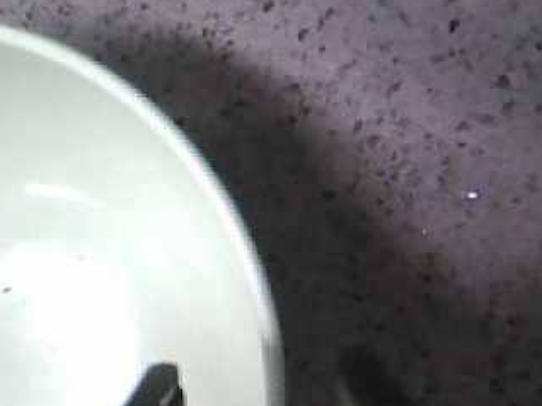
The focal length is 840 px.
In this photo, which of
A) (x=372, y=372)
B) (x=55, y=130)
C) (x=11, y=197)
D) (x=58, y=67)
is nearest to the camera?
(x=372, y=372)

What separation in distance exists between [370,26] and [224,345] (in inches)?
3.06

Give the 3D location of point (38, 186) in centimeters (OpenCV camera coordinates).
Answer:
(-5.2, -0.4, 18.7)

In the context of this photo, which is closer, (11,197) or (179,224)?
(179,224)

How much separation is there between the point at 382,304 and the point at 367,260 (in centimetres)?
1.0

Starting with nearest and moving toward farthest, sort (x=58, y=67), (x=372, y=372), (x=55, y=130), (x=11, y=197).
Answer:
(x=372, y=372) < (x=58, y=67) < (x=55, y=130) < (x=11, y=197)

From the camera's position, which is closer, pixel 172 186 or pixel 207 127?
pixel 172 186

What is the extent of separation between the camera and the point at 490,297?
0.595 ft

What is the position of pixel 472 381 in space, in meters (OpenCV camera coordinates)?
(0.043, 0.038, 0.181)

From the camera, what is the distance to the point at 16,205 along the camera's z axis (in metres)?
0.191

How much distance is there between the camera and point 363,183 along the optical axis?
0.614ft

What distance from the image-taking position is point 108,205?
18.5 centimetres

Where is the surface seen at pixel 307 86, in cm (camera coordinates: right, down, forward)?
(0.8, -2.7, 19.0)

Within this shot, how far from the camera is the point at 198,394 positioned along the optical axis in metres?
0.176

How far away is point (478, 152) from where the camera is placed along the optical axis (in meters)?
0.183

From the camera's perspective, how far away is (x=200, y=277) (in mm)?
171

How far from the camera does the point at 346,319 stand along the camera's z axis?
18.7 centimetres

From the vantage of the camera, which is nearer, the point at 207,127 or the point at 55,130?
the point at 55,130

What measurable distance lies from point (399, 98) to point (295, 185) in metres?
0.030

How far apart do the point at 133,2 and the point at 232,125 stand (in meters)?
0.038

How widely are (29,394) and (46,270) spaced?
29 millimetres

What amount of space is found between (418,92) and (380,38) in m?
0.015

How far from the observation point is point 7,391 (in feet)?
0.644
